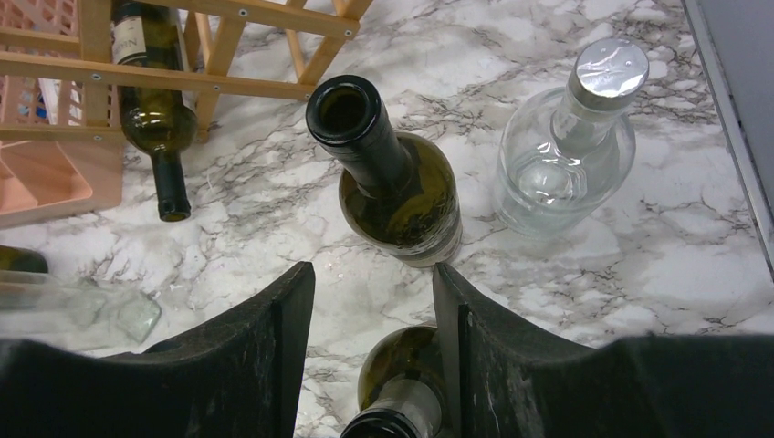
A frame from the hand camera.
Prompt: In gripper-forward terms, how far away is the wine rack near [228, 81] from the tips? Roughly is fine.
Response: 0.30 m

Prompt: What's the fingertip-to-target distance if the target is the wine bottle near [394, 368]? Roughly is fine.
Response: 0.08 m

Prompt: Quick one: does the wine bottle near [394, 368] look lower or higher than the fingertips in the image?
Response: lower

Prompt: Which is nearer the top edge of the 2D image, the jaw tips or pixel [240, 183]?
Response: pixel [240, 183]

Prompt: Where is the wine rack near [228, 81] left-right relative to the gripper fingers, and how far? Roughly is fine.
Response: left by 0.16 m

